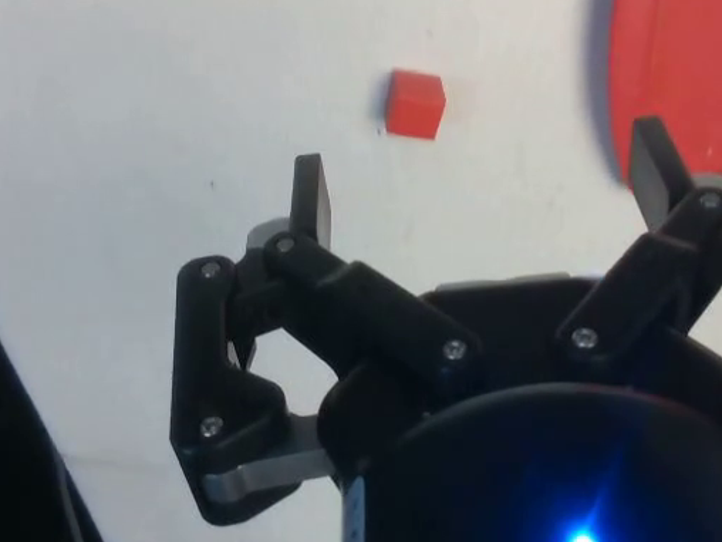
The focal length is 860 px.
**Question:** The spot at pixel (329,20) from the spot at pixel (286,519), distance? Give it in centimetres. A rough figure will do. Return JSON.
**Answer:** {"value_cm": 49}

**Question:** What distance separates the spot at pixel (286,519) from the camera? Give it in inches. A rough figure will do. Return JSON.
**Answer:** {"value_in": 32}

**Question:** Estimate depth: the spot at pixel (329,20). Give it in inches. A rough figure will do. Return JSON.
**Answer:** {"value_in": 20}

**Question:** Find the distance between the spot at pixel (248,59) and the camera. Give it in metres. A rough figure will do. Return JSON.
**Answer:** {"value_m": 0.51}

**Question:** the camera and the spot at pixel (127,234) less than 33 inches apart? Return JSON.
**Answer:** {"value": true}

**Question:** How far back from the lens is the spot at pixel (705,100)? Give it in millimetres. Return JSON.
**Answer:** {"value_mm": 546}

